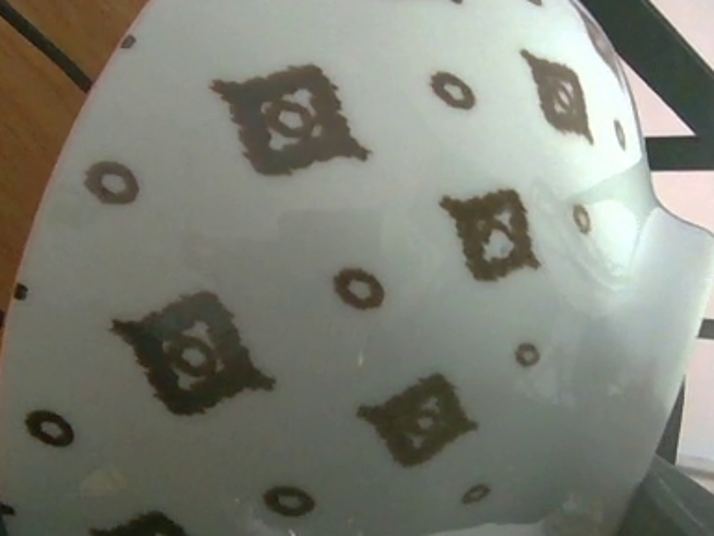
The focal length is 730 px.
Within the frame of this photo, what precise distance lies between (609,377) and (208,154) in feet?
0.16

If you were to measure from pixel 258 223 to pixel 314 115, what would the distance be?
0.037 ft

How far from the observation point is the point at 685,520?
0.07 meters

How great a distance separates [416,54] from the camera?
0.07 meters

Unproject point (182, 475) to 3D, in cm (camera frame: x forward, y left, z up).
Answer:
(7.0, 1.7, -2.0)

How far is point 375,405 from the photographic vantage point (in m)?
0.07

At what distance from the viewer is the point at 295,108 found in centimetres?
6.6

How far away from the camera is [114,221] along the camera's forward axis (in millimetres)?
62

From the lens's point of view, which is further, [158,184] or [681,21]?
[681,21]

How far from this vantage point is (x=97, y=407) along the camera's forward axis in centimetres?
6.6

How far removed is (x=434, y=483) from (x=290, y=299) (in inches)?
0.98

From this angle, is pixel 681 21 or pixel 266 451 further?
pixel 681 21

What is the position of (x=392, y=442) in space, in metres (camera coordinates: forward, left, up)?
(0.071, -0.003, -0.017)

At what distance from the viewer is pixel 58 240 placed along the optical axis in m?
0.06

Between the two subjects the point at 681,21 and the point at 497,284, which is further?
the point at 681,21

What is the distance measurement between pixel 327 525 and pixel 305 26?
4.9cm

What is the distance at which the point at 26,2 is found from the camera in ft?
0.39

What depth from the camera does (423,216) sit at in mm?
68

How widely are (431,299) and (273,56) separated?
27 millimetres

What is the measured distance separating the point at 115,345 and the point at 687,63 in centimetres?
12.6

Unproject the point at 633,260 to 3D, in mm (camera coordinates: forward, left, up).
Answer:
(82, -30, 1)
